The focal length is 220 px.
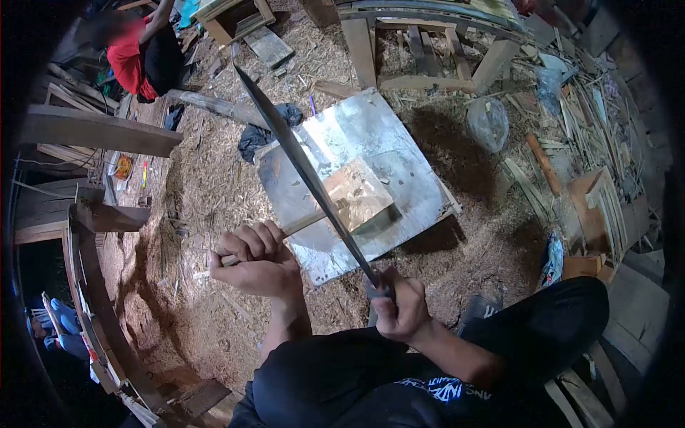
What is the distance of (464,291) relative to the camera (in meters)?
0.537

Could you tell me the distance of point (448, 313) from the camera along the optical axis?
1.702ft

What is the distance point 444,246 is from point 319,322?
0.423m

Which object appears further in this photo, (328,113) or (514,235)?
(514,235)

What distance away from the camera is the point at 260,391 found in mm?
185

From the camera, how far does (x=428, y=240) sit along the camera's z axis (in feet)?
1.842

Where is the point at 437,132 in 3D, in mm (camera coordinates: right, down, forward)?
(259, -250, 546)

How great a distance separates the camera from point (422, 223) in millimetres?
395

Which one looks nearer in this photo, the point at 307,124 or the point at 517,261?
the point at 307,124

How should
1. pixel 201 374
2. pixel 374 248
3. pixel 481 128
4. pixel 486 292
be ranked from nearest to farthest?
pixel 374 248 < pixel 481 128 < pixel 486 292 < pixel 201 374

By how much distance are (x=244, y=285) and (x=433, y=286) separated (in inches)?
20.10

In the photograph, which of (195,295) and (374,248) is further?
(195,295)

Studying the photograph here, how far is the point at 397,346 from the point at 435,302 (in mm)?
259

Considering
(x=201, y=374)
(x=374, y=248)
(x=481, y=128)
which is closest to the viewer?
(x=374, y=248)

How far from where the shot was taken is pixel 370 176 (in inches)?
14.59

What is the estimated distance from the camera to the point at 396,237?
0.401m

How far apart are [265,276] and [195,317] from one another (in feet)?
2.937

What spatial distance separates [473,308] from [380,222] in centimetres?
42.4

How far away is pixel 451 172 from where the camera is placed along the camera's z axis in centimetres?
54.1

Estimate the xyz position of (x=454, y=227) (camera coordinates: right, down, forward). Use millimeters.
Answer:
(298, 18, 548)

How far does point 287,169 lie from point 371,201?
18.5cm

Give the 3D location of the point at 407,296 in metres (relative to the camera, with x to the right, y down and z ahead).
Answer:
(0.072, 0.089, 0.240)

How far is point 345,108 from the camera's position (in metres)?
0.417
